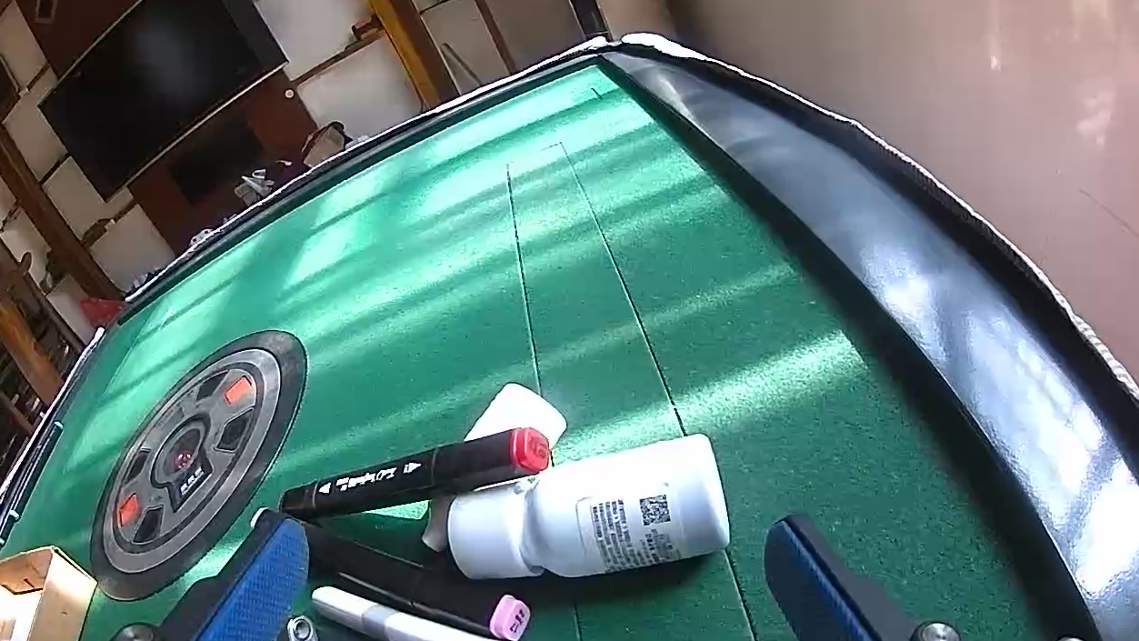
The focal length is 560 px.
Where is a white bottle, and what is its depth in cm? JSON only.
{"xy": [643, 506], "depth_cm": 14.0}
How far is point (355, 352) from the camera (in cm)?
31.9
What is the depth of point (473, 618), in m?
0.154
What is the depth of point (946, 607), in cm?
10.9
